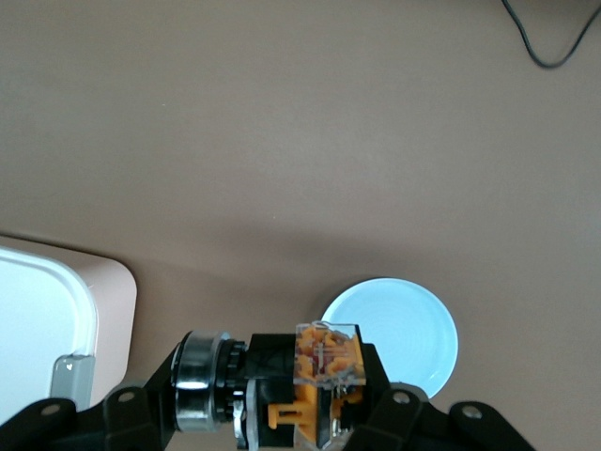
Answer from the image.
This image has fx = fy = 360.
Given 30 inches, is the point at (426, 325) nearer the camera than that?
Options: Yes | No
Yes
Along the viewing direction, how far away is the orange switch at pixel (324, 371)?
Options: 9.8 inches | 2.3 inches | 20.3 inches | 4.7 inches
4.7 inches
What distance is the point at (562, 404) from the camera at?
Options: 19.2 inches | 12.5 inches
19.2 inches
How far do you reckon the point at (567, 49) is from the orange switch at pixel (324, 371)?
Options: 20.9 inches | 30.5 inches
20.9 inches
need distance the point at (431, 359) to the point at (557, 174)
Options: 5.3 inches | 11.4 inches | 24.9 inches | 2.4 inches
11.4 inches
